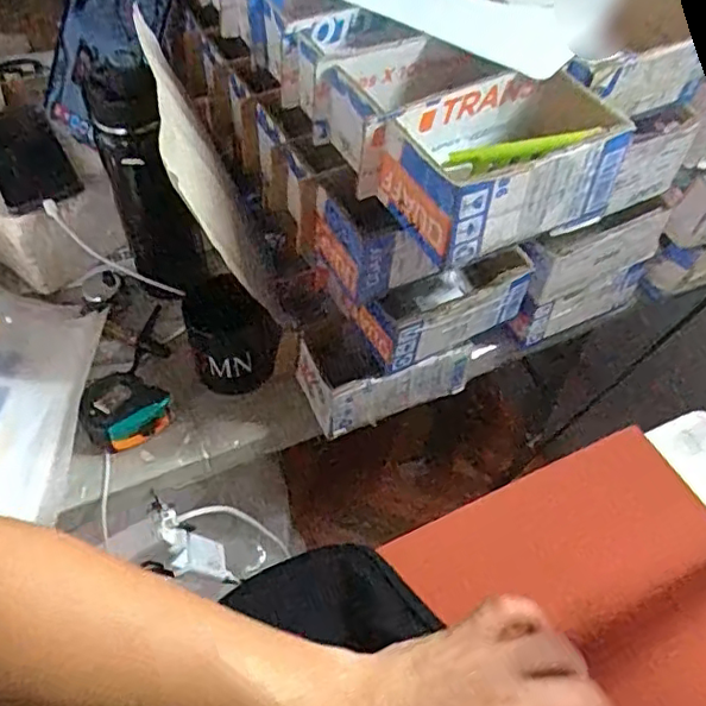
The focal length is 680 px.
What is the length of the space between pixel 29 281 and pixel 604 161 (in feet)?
2.043

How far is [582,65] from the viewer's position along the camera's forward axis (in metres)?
0.525

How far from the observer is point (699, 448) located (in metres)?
0.552

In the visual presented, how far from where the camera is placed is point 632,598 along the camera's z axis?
1.505 ft

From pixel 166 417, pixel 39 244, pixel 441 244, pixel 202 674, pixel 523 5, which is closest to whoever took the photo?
pixel 202 674

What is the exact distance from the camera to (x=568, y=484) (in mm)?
504

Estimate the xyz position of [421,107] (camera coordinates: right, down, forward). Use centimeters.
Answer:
(4.8, -17.1, 47.6)

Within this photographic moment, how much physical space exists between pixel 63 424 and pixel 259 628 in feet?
1.308

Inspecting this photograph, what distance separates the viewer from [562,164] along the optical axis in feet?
1.492

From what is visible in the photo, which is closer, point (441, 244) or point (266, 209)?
point (441, 244)

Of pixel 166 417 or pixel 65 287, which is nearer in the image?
pixel 166 417

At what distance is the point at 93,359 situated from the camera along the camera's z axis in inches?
28.34

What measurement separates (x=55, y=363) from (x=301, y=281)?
0.883 feet

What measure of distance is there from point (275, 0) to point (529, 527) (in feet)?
1.528

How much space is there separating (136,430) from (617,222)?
503 millimetres

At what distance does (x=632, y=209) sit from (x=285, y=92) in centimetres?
34.7

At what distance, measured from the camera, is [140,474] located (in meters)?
0.653

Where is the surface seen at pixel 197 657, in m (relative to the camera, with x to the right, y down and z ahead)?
(-0.073, 0.143, 0.320)

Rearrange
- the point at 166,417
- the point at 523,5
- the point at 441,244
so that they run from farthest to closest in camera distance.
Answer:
the point at 166,417 → the point at 523,5 → the point at 441,244

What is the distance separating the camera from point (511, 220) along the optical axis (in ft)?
1.537

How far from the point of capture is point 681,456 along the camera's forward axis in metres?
0.542

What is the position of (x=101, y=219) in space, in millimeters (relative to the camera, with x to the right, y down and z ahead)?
(-284, -151, 771)

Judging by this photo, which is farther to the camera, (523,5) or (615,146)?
(523,5)
